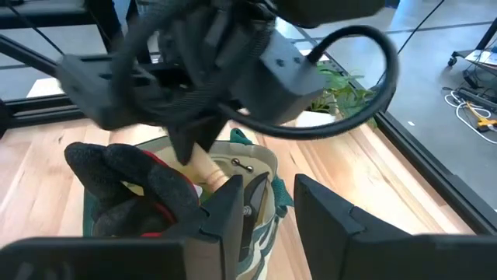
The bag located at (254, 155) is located 17.3 centimetres from the end effector's fingertips.
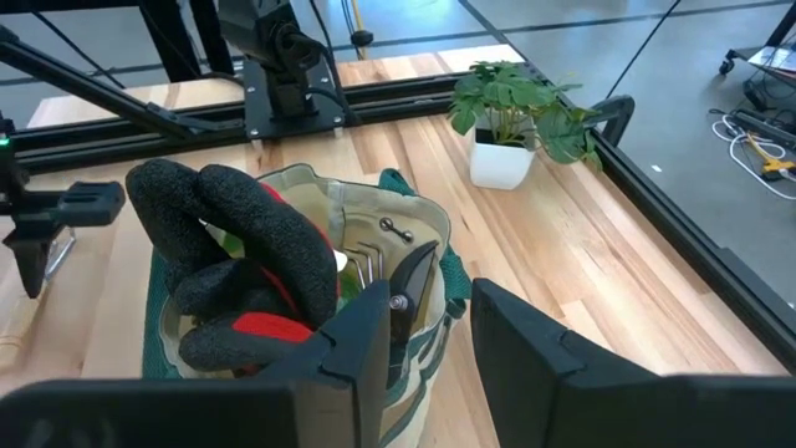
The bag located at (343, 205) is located 18.7 centimetres from the end effector's fingertips.
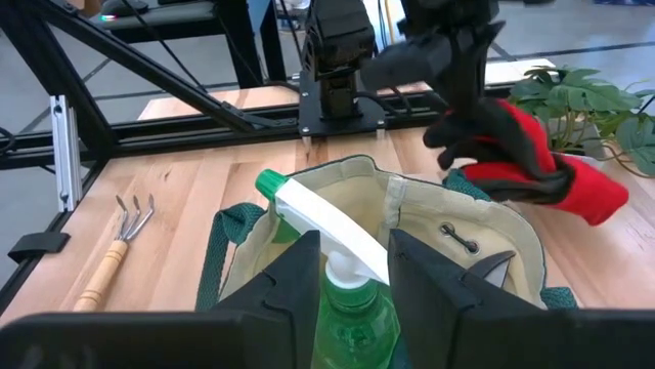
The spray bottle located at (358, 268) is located 5.8 centimetres from the end effector's fingertips.
